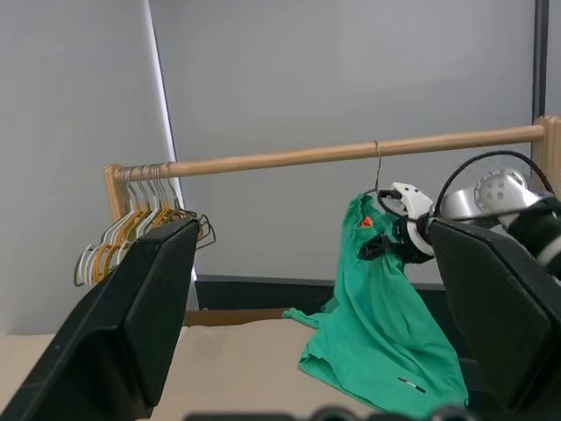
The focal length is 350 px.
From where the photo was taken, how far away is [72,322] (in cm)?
6.2

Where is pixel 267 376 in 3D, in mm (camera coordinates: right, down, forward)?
(-15, 249, 508)

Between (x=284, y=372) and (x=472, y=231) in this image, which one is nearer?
(x=472, y=231)

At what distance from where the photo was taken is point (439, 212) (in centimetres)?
43.0

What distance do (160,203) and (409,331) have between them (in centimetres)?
48.3

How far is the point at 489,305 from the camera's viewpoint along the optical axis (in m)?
0.074

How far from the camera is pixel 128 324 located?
0.061 metres

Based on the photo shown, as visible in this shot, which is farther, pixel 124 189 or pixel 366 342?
pixel 124 189

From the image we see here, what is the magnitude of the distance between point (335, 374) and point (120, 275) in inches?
18.69

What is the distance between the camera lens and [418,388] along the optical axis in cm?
43.6

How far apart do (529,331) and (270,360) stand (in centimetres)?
53.1

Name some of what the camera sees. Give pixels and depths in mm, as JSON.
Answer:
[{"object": "shorts", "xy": [380, 333], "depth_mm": 520}]

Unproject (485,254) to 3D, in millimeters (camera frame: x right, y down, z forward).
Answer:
(47, 10, 76)

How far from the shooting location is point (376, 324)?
52.9 cm

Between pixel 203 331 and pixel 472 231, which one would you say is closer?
pixel 472 231

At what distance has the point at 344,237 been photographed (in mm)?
601

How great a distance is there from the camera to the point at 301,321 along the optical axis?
63.1 centimetres
